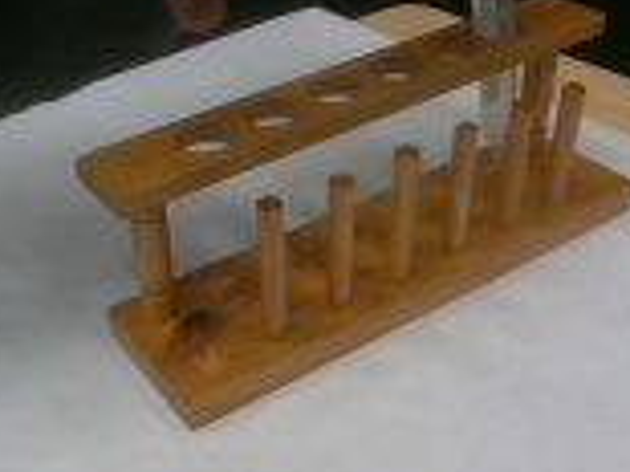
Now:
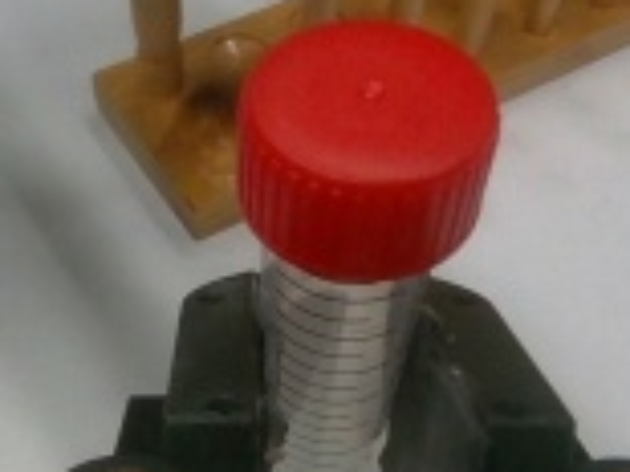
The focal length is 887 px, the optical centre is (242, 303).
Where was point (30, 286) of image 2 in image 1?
out of view
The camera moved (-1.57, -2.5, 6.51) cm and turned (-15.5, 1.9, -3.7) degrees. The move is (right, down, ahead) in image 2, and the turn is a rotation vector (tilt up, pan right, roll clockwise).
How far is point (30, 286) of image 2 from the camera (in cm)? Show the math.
In image 1: out of view, so can't triangulate
Estimated depth ≈ 24.8 cm
